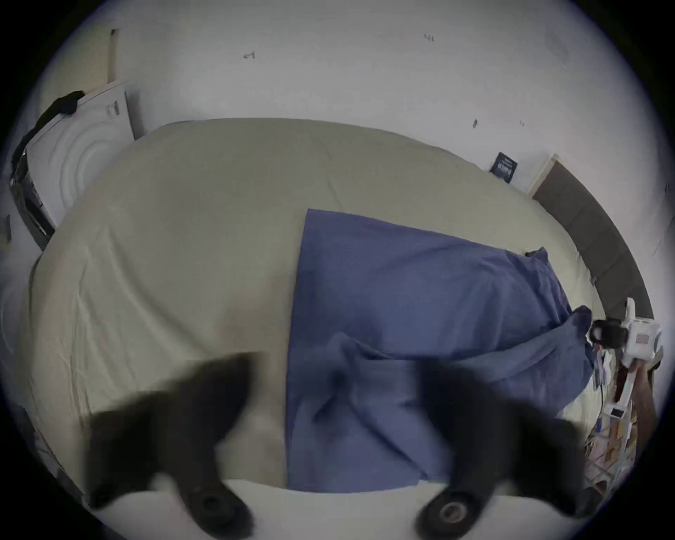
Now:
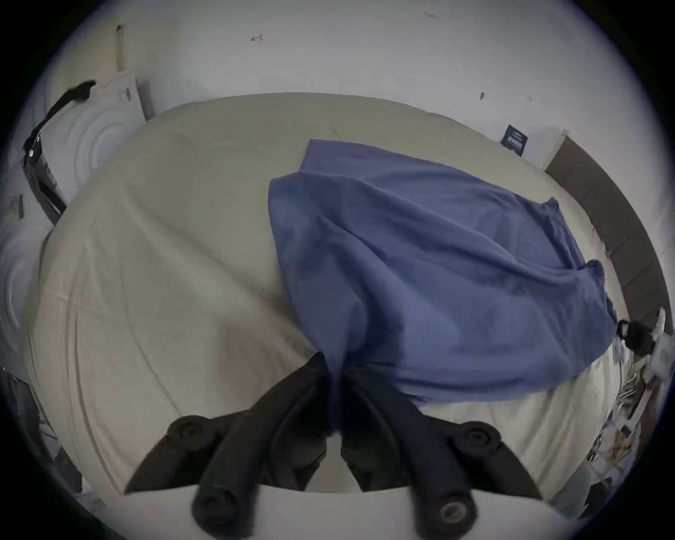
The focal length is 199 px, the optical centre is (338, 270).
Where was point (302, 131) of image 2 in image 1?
[297, 187]
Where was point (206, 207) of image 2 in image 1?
[203, 299]
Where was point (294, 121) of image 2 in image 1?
[287, 168]
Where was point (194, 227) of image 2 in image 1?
[196, 324]
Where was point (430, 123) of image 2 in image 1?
[424, 161]
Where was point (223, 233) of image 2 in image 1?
[228, 338]
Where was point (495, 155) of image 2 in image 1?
[487, 194]
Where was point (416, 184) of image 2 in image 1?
[413, 266]
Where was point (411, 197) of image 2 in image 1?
[407, 285]
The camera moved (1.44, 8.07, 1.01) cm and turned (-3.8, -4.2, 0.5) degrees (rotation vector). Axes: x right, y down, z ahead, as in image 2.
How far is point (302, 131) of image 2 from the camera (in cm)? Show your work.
Match in image 1: (297, 187)
Lens distortion: too large to triangulate
Depth by eye ≈ 27.4 cm
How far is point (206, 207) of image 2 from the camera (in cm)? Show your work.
Match in image 1: (203, 299)
Lens distortion: too large to triangulate
Depth by eye ≈ 16.5 cm
